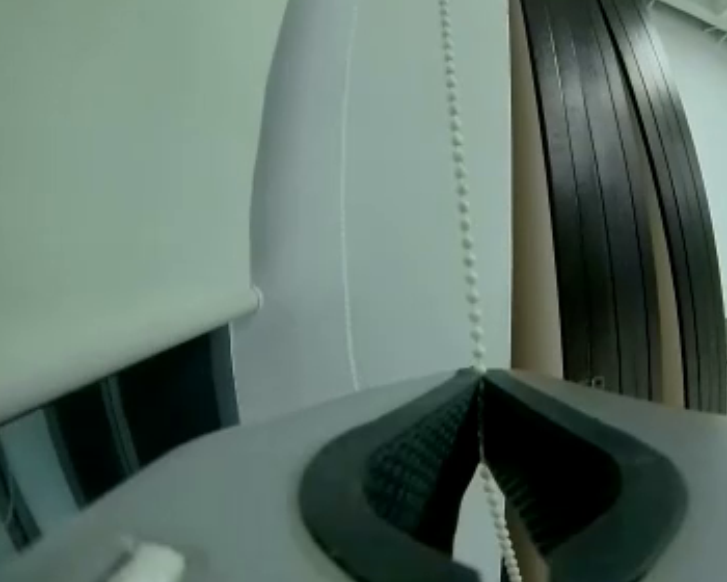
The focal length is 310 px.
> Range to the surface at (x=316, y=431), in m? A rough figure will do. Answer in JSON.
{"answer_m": 0.08}
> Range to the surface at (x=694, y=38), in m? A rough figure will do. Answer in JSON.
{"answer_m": 0.81}
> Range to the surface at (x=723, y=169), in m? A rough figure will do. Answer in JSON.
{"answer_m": 0.95}
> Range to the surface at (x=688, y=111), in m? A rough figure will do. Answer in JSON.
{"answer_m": 0.93}
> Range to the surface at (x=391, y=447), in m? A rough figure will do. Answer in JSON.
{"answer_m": 0.07}
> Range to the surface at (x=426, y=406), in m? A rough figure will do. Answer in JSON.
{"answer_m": 0.09}
